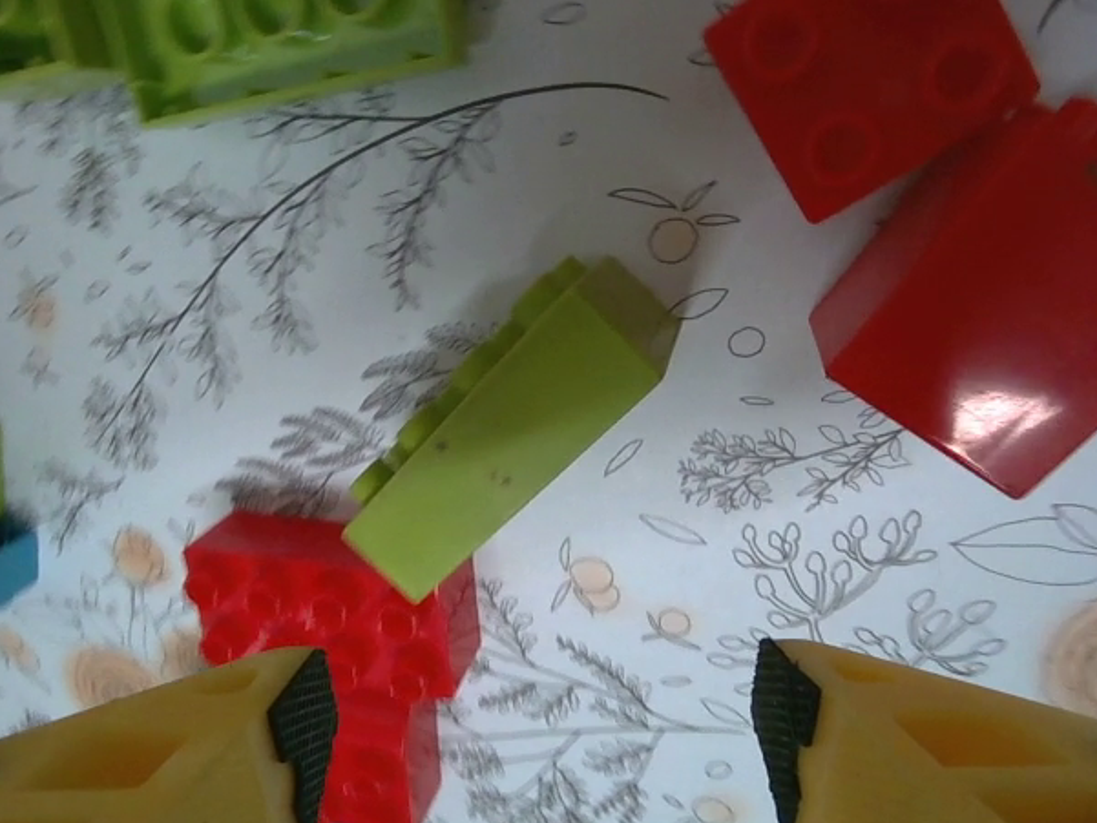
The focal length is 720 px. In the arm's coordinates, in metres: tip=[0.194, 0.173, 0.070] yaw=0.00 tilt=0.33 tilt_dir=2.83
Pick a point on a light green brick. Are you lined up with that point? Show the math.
Light green brick: at (502, 433)
Going straight down, the gripper lands at: (627, 487)
Error right in the picture ≈ -0.014 m
Error up in the picture ≈ 0.022 m
Picture right, in the arm's axes = (cos(yaw), sin(yaw)) = (cos(0.00), sin(0.00)) = (1.000, 0.000)
Picture up, in the arm's axes = (-sin(yaw), cos(yaw)) = (0.000, 1.000)
Move = error right · picture right + error up · picture up = -0.014 · (1.000, 0.000) + 0.022 · (0.000, 1.000) = (-0.014, 0.022) m
Goal = tip + move = (0.194, 0.173) + (-0.014, 0.022) = (0.180, 0.195) m
Distance to move = √((-0.014)² + 0.022²) = 0.026 m
Lined up (within 0.02 m)? 0.026 ≥ 0.02, so no
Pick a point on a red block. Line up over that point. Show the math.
Red block: at (338, 625)
Going straight down, the gripper lands at: (627, 487)
Error right in the picture ≈ -0.057 m
Error up in the picture ≈ -0.031 m
Picture right, in the arm's axes = (cos(yaw), sin(yaw)) = (cos(0.00), sin(0.00)) = (1.000, 0.000)
Picture up, in the arm's axes = (-sin(yaw), cos(yaw)) = (0.000, 1.000)
Move = error right · picture right + error up · picture up = -0.057 · (1.000, 0.000) + (-0.031) · (0.000, 1.000) = (-0.057, -0.031) m
Goal = tip + move = (0.194, 0.173) + (-0.057, -0.031) = (0.137, 0.142) m
Distance to move = √((-0.057)² + (-0.031)²) = 0.065 m
Lined up before the move (within 0.02 m)? 0.065 ≥ 0.02, so no
